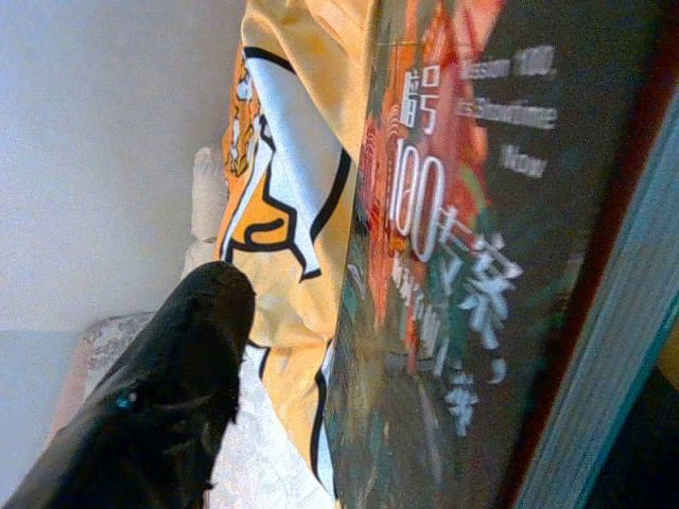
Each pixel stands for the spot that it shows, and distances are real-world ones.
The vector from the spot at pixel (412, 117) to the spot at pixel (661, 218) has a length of 3 in.
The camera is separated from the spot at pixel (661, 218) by 2 in.
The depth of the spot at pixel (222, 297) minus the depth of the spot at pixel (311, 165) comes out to -6 in.
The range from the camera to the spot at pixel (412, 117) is 4 in.
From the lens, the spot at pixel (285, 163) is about 9 in away.
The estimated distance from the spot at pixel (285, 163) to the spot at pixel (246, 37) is 3 in.
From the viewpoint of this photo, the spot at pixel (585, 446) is 2 in away.
